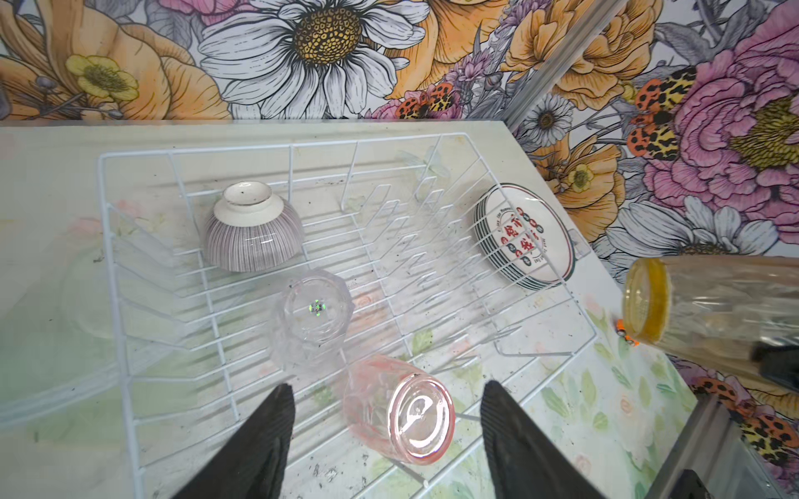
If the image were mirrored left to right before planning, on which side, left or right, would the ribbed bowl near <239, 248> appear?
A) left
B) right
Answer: B
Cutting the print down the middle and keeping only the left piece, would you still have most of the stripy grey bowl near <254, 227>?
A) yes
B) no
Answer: A
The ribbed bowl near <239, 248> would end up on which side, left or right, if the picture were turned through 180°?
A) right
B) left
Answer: A
